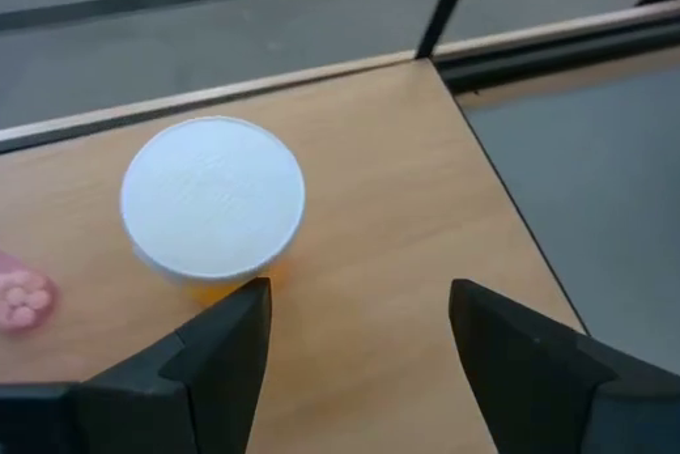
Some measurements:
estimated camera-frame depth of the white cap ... 11.1 cm
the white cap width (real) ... 4.7 cm
